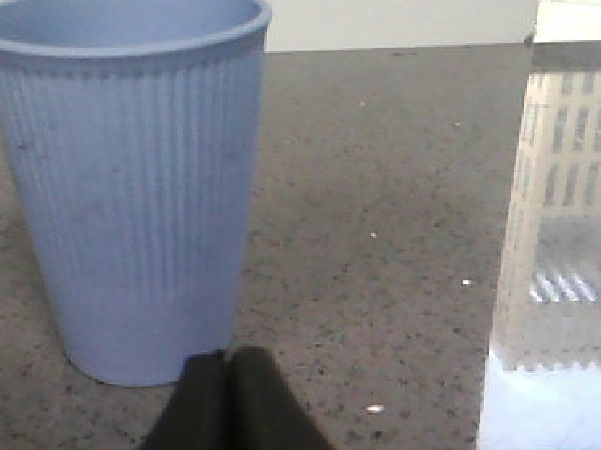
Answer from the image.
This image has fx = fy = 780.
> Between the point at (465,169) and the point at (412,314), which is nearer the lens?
the point at (412,314)
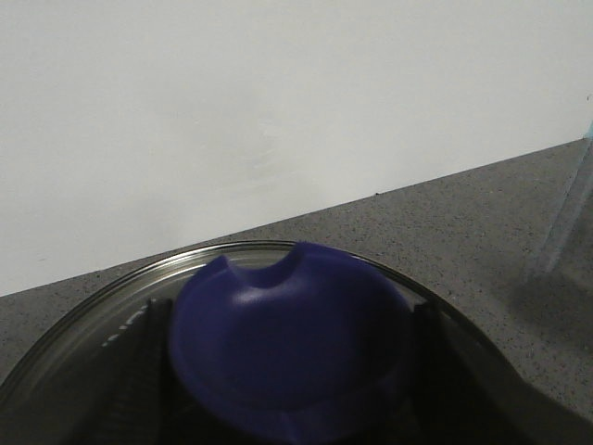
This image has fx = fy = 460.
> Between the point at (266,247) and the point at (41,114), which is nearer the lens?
the point at (266,247)
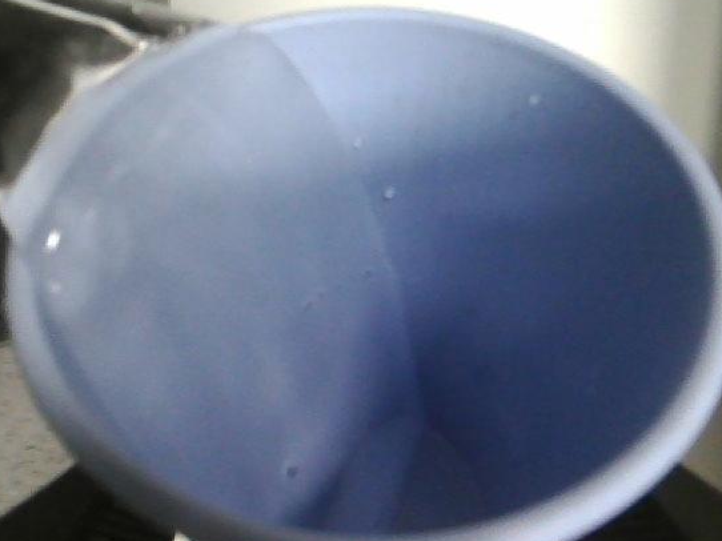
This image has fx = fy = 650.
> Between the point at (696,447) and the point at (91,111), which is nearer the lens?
the point at (91,111)
